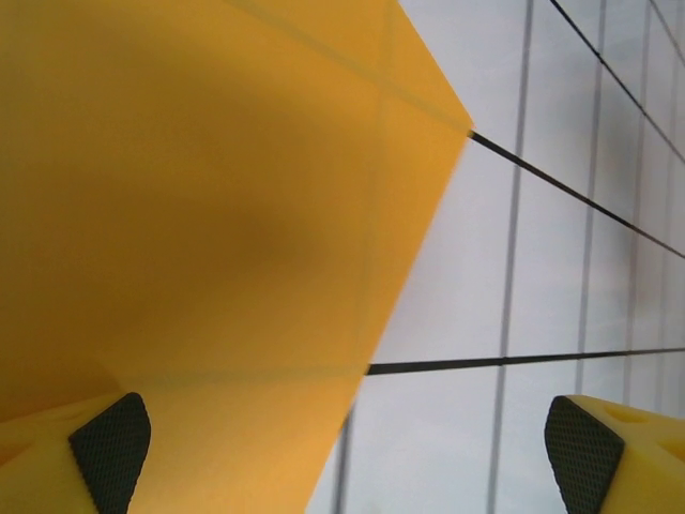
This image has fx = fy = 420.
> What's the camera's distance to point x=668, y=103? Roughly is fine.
16 inches
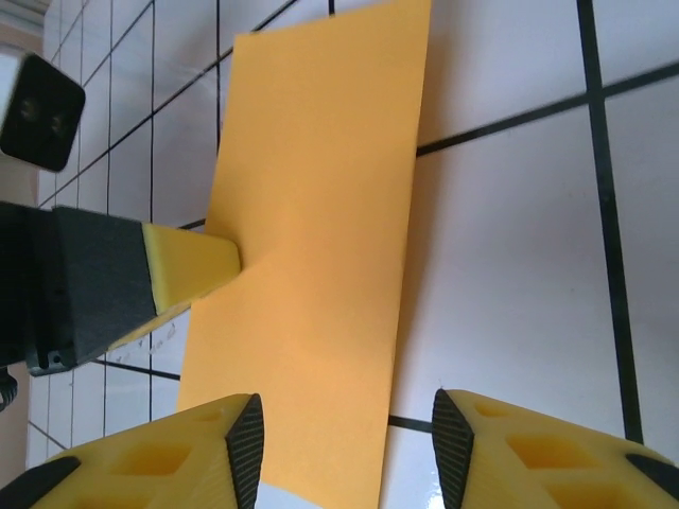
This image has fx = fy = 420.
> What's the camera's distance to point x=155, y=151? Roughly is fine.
13 inches
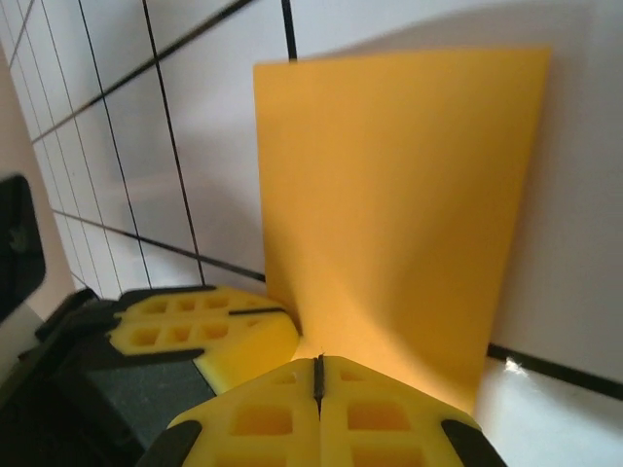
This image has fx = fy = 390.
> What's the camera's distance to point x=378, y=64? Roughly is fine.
4 inches
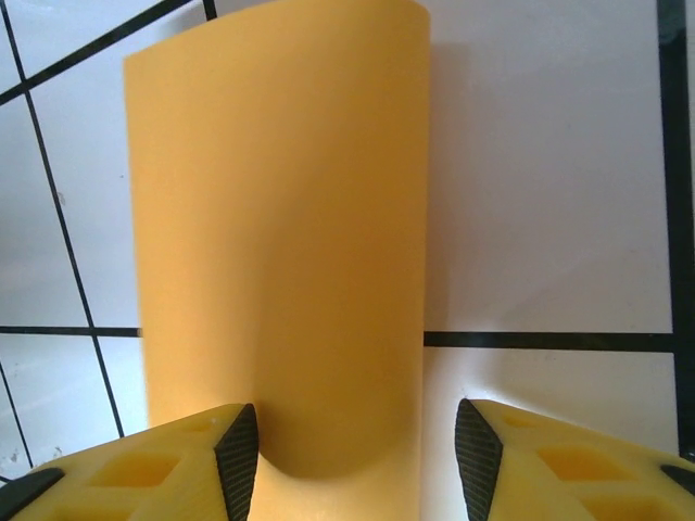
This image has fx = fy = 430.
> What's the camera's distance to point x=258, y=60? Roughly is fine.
4 inches
